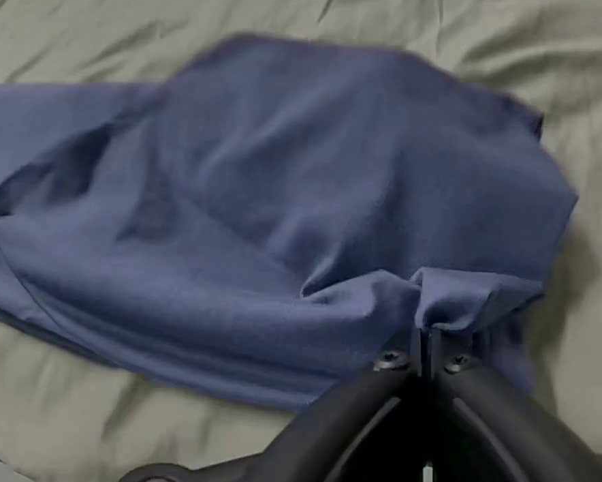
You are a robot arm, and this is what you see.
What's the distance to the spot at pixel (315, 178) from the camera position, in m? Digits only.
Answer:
0.162
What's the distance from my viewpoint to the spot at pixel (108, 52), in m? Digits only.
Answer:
0.241
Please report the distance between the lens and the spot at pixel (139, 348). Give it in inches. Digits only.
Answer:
6.2
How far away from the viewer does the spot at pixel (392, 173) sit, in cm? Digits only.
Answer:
14.8
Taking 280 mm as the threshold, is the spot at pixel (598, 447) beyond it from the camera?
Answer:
No.
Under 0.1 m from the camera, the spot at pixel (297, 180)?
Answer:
No.
